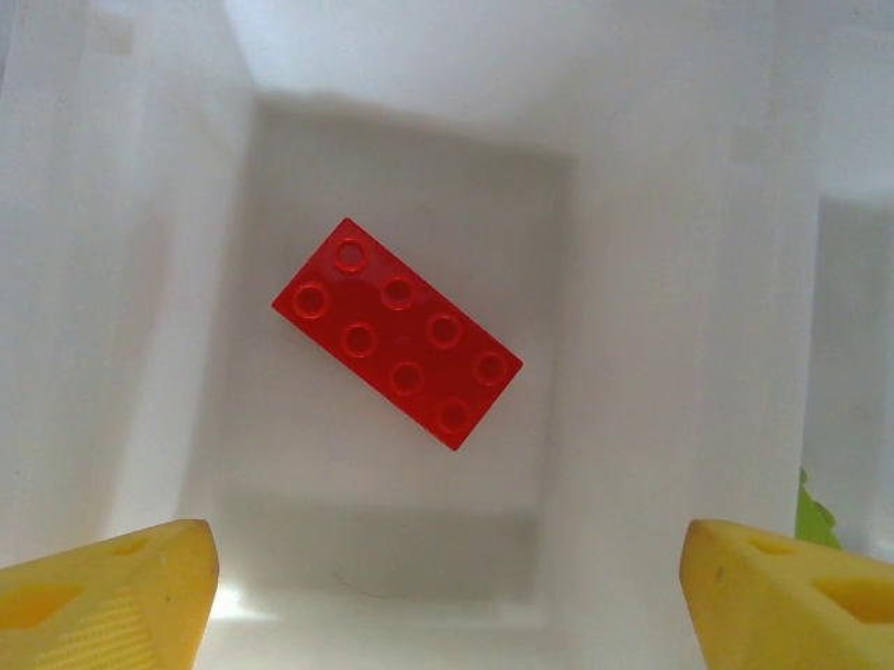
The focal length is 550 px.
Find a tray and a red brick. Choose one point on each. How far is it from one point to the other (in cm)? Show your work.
Tray: at (657, 279), depth: about 12.3 cm
Red brick: at (398, 352), depth: about 14.6 cm
Offset in the image plane: about 6.2 cm
Depth offset = 14.6 - 12.3 = 2.3 cm
Total distance = sqrt(offset in the image plane^2 + depth offset^2) = sqrt(6.2^2 + 2.3^2) = 6.6 cm
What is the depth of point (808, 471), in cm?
19.0
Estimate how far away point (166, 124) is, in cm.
9.7
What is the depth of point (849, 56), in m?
0.12
